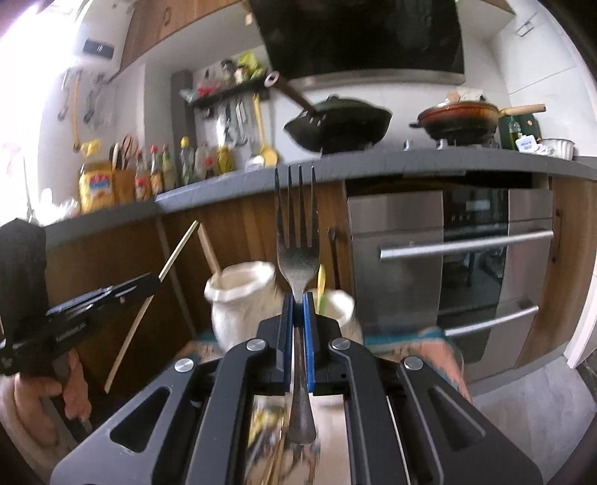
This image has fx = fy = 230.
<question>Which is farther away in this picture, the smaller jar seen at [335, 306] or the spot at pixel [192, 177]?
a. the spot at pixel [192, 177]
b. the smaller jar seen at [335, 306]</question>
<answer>a.</answer>
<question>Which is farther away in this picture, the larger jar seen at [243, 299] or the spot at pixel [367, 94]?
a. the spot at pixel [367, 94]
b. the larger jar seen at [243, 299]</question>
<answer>a.</answer>
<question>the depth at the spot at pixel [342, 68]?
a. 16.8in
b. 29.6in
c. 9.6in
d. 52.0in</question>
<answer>b.</answer>
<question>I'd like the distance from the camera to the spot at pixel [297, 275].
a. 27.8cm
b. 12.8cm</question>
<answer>b.</answer>
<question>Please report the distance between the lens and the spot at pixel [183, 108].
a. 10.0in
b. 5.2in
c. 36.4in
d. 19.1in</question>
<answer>c.</answer>
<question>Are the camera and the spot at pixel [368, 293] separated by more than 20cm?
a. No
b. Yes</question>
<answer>b.</answer>
